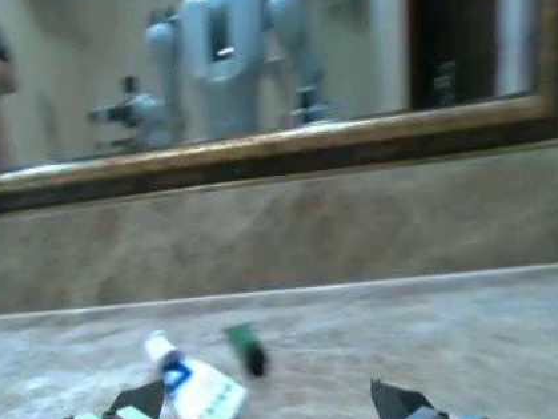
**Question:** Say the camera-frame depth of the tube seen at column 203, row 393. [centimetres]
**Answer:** about 41.5 cm

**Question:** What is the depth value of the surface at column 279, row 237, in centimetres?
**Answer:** about 64.1 cm

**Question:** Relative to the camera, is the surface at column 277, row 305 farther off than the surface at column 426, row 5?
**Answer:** no

